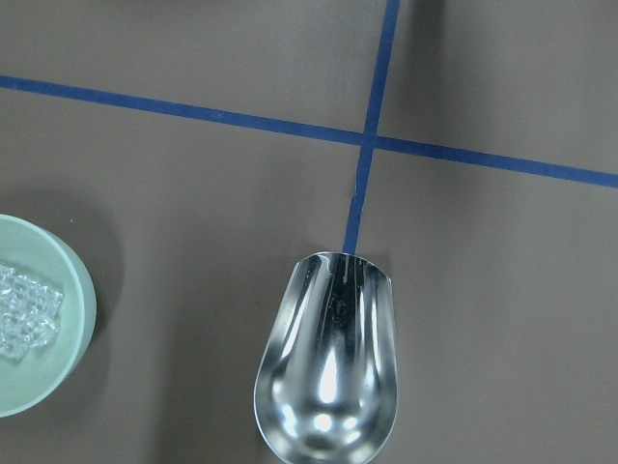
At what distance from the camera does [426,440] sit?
34.0cm

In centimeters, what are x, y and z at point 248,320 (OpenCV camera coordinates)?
(-4.8, 7.0, 34.8)

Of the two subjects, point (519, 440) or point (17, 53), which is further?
point (17, 53)

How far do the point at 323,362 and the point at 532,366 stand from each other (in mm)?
161

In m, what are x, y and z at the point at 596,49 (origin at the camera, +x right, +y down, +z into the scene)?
(0.222, -0.140, 0.345)

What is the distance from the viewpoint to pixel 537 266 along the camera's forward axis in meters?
0.341

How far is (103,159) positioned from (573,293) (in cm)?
38.0

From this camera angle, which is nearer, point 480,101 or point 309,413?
point 309,413

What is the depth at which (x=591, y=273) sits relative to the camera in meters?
0.339

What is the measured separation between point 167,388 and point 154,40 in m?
0.277

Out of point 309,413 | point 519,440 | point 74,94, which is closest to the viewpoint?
point 309,413

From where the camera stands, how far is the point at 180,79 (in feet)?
1.172

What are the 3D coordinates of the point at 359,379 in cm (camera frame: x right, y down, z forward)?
(3.5, 10.6, 31.8)

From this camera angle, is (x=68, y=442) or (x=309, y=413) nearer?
(x=309, y=413)

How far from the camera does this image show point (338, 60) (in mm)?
353

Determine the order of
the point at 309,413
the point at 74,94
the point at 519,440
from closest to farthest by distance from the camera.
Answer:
the point at 309,413, the point at 519,440, the point at 74,94

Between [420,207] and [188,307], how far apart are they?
19.7cm

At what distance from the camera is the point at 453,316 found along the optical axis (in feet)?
1.123

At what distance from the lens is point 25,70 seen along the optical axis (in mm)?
363

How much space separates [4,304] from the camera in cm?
35.0

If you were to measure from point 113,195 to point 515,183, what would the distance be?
0.315 meters

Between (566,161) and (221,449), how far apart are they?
34.6 centimetres

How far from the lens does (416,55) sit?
35.0cm
